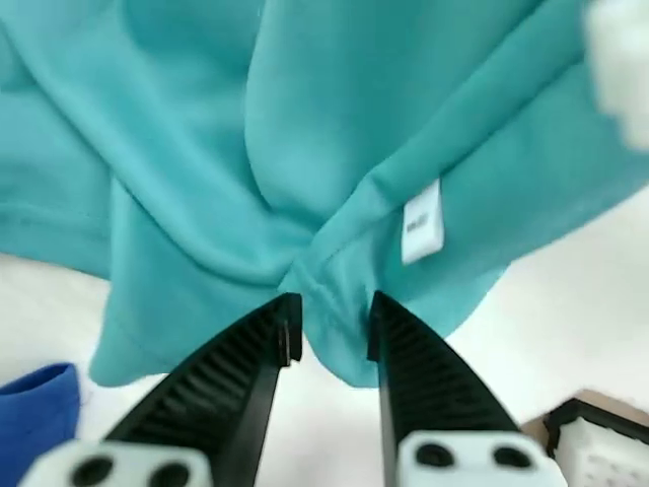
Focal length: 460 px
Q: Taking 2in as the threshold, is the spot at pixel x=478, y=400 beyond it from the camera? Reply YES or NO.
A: YES
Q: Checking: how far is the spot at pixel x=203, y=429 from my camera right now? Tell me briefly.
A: Relative to the camera, the spot at pixel x=203, y=429 sits at a depth of 83mm.
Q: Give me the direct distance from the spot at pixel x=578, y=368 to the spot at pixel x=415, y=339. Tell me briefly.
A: The 3D distance between the spot at pixel x=578, y=368 and the spot at pixel x=415, y=339 comes to 117mm.
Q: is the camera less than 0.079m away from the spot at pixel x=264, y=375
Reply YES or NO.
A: NO
